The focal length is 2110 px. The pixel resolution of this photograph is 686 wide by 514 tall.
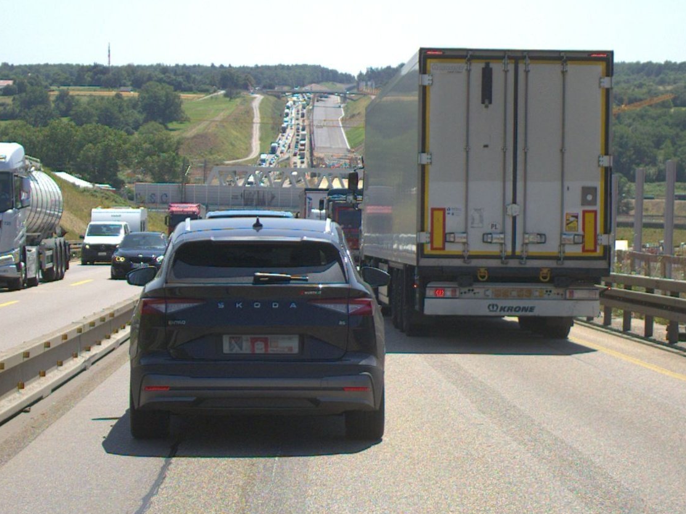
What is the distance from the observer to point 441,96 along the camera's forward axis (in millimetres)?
27588

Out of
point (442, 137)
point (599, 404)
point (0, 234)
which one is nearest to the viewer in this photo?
point (599, 404)

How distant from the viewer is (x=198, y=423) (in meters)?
14.4

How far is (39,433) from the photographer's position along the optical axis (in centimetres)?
1575

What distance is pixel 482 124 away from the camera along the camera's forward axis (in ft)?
91.2

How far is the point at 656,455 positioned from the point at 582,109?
1351cm

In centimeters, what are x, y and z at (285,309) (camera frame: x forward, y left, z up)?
(1387, 38, -34)

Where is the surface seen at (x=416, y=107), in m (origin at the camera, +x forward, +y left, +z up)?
(32.48, -1.13, 2.28)

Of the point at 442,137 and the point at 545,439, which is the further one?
the point at 442,137

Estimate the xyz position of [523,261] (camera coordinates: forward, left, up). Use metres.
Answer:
(27.90, -2.38, -0.05)

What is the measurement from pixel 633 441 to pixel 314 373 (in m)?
3.09

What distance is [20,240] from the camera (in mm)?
51543

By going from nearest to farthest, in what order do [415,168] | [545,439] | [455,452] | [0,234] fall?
[455,452] < [545,439] < [415,168] < [0,234]

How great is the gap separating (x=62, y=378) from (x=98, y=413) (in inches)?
66.9

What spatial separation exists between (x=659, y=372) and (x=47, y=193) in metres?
30.5

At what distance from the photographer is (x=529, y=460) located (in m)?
14.3

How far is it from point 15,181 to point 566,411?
1460 inches

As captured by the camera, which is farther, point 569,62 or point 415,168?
point 415,168

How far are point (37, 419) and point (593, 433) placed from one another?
4414 mm

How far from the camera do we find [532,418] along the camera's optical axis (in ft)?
57.5

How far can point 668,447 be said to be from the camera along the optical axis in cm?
1530

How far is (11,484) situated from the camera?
1255 cm

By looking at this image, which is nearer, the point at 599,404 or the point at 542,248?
the point at 599,404
